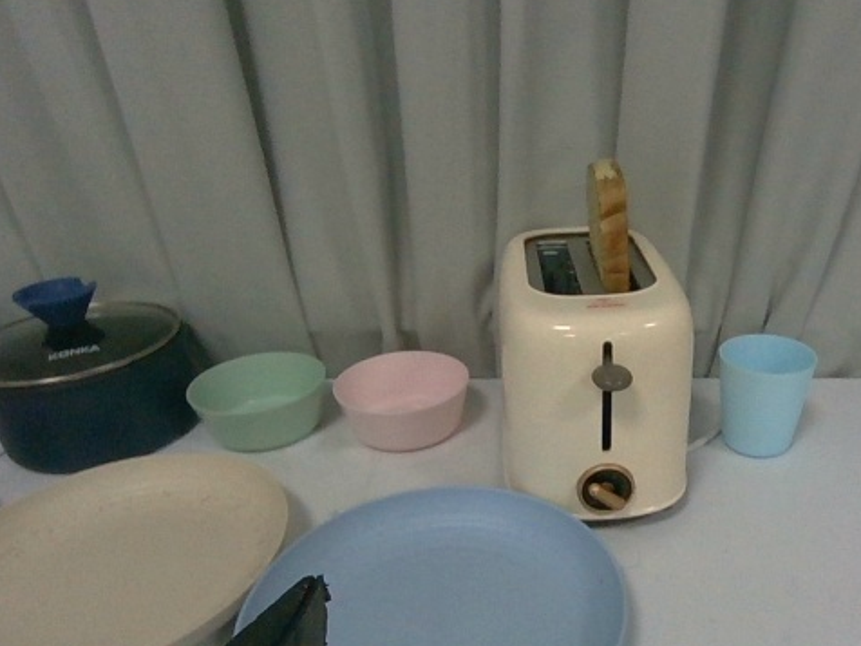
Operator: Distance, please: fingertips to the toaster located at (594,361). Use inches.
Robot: about 13.9 in
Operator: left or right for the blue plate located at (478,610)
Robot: left
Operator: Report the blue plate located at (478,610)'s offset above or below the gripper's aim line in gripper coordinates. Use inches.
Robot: 10.0 in down
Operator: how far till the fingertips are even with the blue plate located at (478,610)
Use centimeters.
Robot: about 24.9 cm
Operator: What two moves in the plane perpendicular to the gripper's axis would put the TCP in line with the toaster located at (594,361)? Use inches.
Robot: 1.1 in right / 4.8 in down
